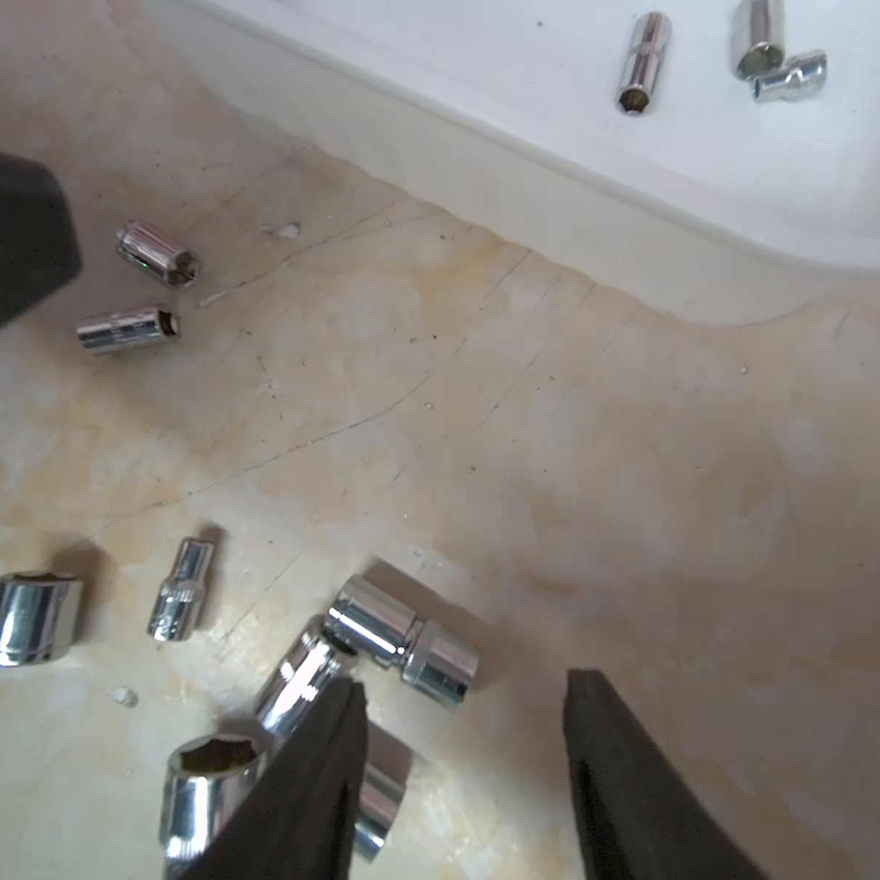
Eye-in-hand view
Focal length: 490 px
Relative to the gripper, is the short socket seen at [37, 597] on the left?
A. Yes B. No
A. Yes

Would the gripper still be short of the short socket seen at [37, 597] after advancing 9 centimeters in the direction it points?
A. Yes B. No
B. No

